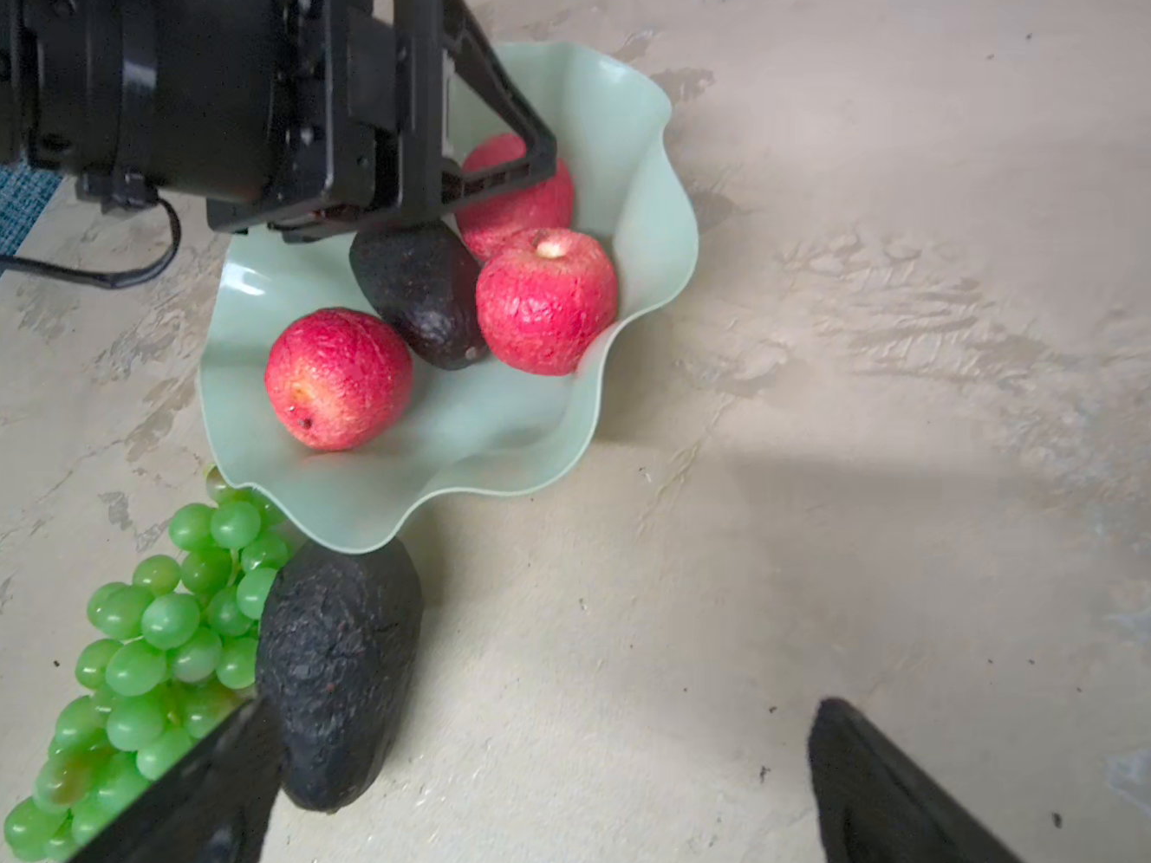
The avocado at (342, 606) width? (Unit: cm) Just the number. 5.1
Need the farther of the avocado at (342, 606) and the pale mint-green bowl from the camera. pale mint-green bowl
